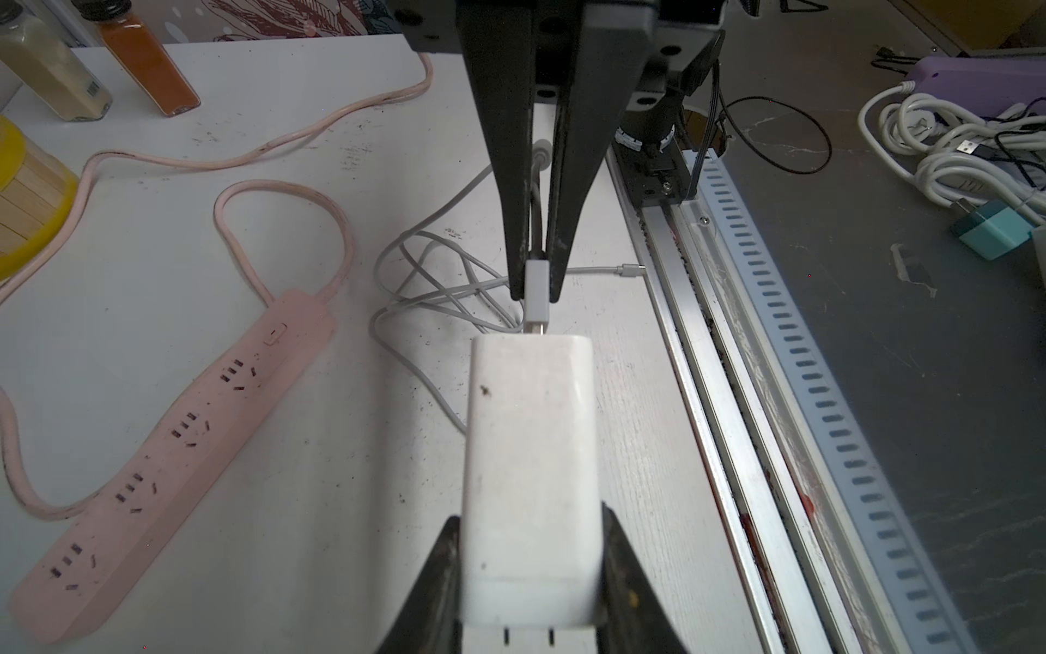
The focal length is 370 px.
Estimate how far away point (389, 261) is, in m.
0.353
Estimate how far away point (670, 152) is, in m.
0.410
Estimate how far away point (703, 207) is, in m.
0.390
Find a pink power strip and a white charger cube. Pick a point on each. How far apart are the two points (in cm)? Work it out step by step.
Pink power strip: at (117, 550), depth ≈ 22.3 cm
White charger cube: at (531, 514), depth ≈ 7.6 cm
Difference across the image ≈ 26.4 cm
Depth difference = 22.3 - 7.6 = 14.7 cm
Straight-line distance = sqrt(difference across the image^2 + depth difference^2) = sqrt(26.4^2 + 14.7^2) = 30.2 cm
